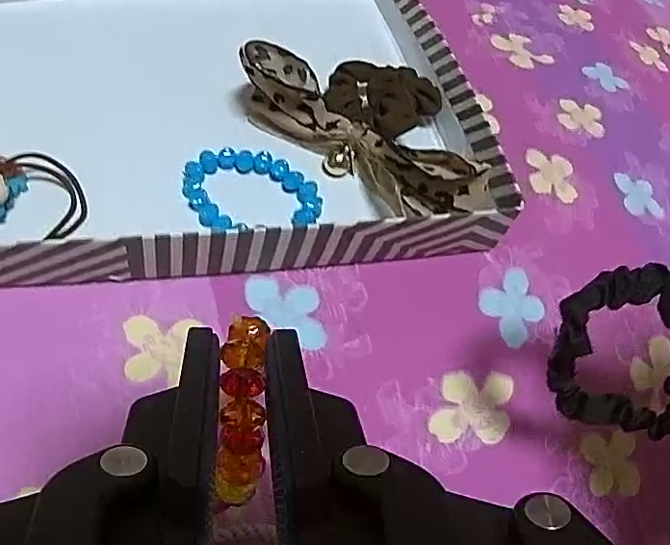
(1) Guess how far point (170, 544) is from the lens. Give it in centimeters.
Solution: 7.0 cm, roughly.
(2) Which object, point (643, 348) or point (644, 298), has more distance to the camera?
Solution: That's point (643, 348).
(3) Measured from the camera, is point (626, 487) farther than point (631, 147)?
Solution: nope
(4) Please tell me the depth of point (301, 148) as seen from the camera. Give it in centimeters.
Solution: About 31.0 cm.
(5) In three-dimensional space, how far apart are point (626, 487) and point (170, 544)? Give it in centimeters.
Solution: They're about 25.2 cm apart.
(6) If I'm looking through this camera, how far away is point (380, 2)? Give it in centimeters.
Solution: That's 39.2 cm.
(7) Point (631, 147) from point (301, 148), distance? Give it in centimeters.
Solution: Straight line: 24.4 cm.
